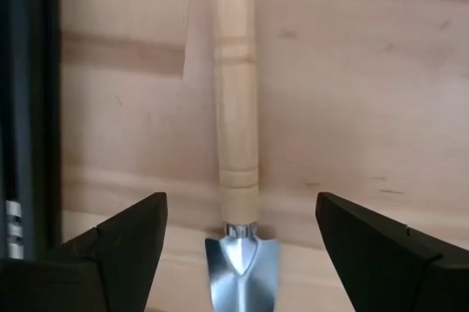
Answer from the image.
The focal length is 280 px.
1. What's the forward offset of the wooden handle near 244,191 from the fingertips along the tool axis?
10 millimeters
